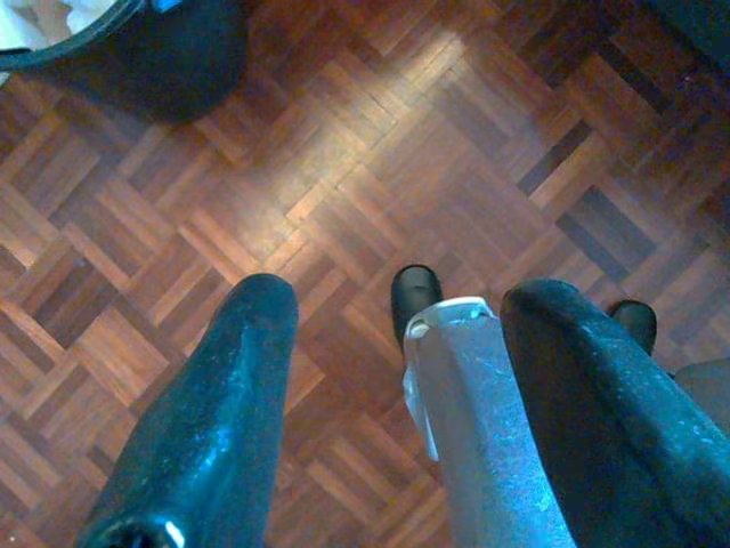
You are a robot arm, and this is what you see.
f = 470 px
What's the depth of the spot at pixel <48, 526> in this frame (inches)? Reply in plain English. The camera is separated from the spot at pixel <48, 526> by 26.6 inches.
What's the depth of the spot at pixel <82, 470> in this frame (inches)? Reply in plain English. The camera is separated from the spot at pixel <82, 470> by 26.3 inches.
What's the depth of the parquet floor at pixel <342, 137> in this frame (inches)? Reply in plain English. The camera is separated from the parquet floor at pixel <342, 137> by 24.7 inches.
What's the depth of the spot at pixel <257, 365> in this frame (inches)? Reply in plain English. The camera is separated from the spot at pixel <257, 365> by 2.7 inches.
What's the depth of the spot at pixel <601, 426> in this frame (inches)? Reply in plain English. The camera is separated from the spot at pixel <601, 426> by 2.5 inches.
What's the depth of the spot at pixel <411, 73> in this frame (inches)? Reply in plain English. The camera is separated from the spot at pixel <411, 73> by 24.4 inches.
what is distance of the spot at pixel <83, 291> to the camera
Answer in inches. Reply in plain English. The depth of the spot at pixel <83, 291> is 25.8 inches.
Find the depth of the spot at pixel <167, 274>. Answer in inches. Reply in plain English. The z-distance from the camera to the spot at pixel <167, 274> is 25.6 inches.
